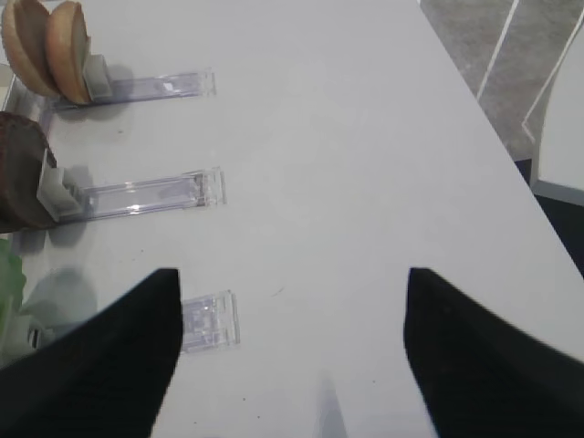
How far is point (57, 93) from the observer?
16.88 inches

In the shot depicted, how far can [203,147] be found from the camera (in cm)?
43.2

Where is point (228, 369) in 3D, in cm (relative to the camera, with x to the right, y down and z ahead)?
(-4.6, 11.3, 31.0)

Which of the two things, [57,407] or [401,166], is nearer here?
[57,407]

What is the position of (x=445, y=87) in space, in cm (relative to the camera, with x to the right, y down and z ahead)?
(16.3, -12.7, 48.3)

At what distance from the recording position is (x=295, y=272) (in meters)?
0.354

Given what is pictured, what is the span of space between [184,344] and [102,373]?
0.847 ft

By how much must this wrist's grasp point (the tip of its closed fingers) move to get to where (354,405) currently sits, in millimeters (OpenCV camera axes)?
(40, 107, 174)

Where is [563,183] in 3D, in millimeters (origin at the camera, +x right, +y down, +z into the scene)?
(241, -19, 404)

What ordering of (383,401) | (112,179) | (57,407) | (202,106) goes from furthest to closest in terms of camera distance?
1. (202,106)
2. (112,179)
3. (383,401)
4. (57,407)

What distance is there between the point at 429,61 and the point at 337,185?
0.700 ft

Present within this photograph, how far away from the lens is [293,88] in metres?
0.483

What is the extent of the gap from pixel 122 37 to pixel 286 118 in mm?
238

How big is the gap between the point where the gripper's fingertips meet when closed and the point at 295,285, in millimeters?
228

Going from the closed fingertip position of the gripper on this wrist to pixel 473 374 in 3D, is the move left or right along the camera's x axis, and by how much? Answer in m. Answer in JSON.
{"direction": "right", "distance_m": 0.033}

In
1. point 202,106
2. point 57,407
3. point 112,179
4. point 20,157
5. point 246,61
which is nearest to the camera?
point 57,407

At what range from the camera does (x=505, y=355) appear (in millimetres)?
76

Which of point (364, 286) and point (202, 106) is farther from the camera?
point (202, 106)

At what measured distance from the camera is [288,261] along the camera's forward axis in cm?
35.9

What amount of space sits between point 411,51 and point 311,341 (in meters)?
0.363

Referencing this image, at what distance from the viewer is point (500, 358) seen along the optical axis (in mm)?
75

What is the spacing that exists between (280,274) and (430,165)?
0.586 feet

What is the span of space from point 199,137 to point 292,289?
0.187 metres

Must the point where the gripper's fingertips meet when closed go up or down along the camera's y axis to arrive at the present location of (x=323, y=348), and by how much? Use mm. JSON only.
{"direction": "down", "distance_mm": 77}

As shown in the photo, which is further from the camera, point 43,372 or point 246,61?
point 246,61

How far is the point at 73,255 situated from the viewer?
36.2cm

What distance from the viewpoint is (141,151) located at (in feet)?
1.403
